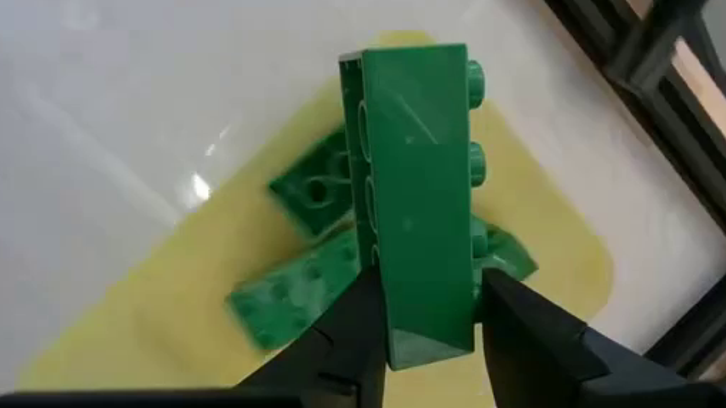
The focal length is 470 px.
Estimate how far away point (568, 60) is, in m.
0.23
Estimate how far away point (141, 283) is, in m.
0.21
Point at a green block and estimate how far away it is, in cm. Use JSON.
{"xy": [412, 87], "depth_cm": 8.5}
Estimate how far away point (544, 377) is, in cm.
7.1
